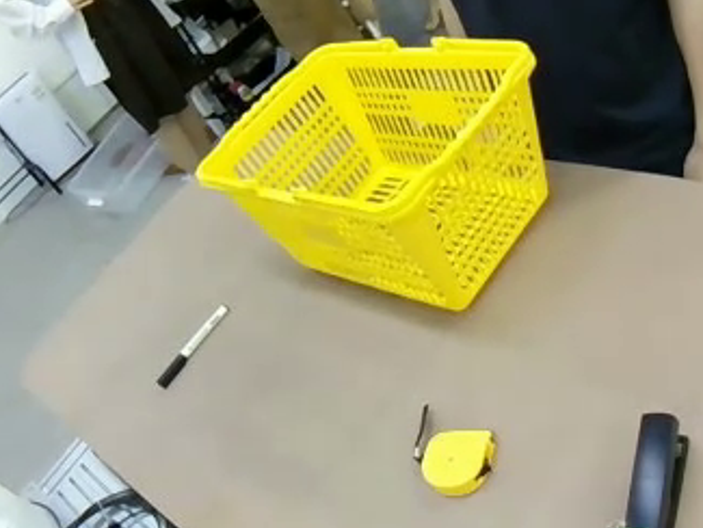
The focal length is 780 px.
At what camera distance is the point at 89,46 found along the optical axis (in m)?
2.329

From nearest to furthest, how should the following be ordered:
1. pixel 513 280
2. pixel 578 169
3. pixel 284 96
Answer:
pixel 513 280 → pixel 578 169 → pixel 284 96

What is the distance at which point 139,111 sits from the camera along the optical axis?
264.7 centimetres

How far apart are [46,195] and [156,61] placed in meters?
2.333

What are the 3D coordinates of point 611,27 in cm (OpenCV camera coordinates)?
(33.3, -31.0, 94.7)

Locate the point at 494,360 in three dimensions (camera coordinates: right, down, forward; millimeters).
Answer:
(138, 93, 748)

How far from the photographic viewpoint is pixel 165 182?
12.087 ft

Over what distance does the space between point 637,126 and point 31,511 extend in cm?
104.9

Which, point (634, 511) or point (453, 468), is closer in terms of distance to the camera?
point (634, 511)

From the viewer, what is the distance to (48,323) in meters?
3.365

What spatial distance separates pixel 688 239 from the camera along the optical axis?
73.0 cm

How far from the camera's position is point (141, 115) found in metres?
2.657

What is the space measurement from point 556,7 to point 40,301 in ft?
10.415

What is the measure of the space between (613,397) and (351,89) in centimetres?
53.5

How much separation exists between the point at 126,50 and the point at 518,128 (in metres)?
1.989

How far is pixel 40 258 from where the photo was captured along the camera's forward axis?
12.863 feet

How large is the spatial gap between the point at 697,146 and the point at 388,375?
0.568 metres

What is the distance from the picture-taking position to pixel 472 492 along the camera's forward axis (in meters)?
0.657

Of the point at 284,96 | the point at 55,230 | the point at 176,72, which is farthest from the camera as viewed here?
the point at 55,230

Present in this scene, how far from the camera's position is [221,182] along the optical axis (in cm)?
86.7

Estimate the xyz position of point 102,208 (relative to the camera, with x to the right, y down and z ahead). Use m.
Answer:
(-1.276, -0.289, 3.882)

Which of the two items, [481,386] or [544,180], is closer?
[481,386]

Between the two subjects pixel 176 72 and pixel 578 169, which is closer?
pixel 578 169
